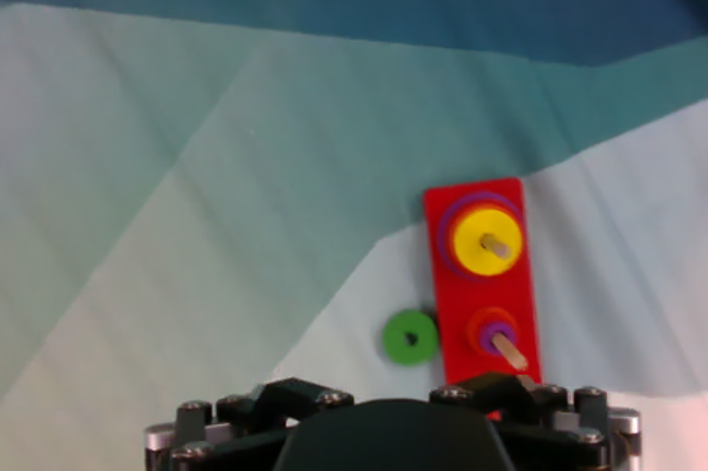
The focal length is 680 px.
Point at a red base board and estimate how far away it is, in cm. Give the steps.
Location: (469, 292)
Edge pixels: (435, 289), (531, 279)
Size in pixels = sqrt((531 - 435)^2 + (289 - 279)^2) = 97 px
Actual size: about 5.8 cm
Depth = focal length * actual size / size in pixels = 680 * 5.8 / 97 = 40.7 cm
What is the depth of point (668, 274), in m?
0.43
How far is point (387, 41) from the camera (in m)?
0.40
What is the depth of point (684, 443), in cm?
44.6
